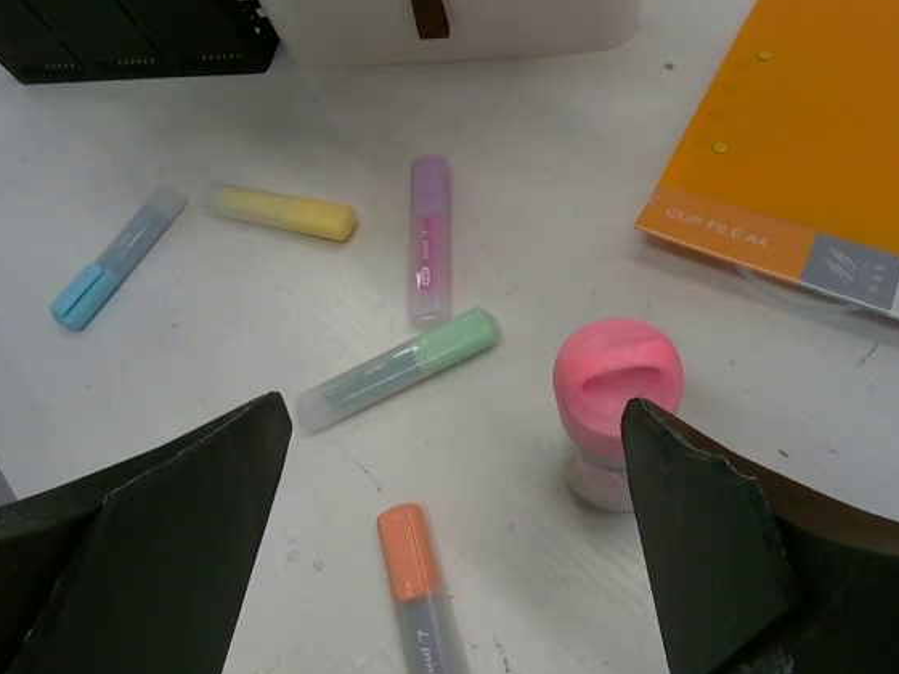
Should a stitched panorama frame go on the left or right edge to reveal more space on the smooth orange folder's side of the gripper?
right
To find the smooth orange folder in a copy of this photo rotated 180 degrees, should you look on the right or left?
left
